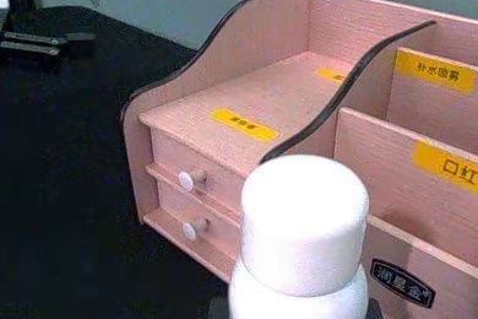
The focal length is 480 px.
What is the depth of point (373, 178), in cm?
27.0
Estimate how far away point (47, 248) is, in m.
0.319
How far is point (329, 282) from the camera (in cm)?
12.0
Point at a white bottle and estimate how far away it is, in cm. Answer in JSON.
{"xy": [297, 290], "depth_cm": 12.0}
